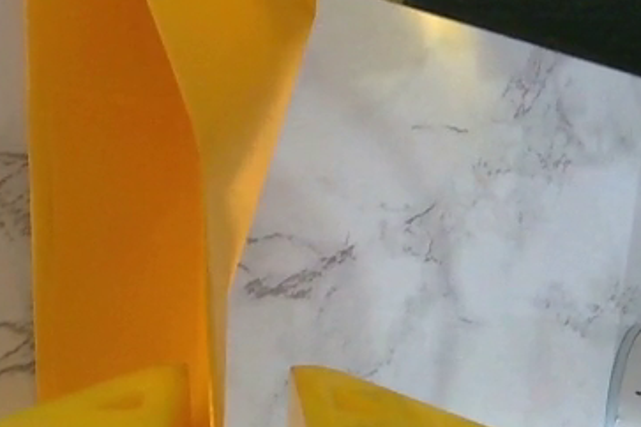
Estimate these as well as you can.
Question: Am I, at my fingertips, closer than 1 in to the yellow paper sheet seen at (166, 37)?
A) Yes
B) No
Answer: B

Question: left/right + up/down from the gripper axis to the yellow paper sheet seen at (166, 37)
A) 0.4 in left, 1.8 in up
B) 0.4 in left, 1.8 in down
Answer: A

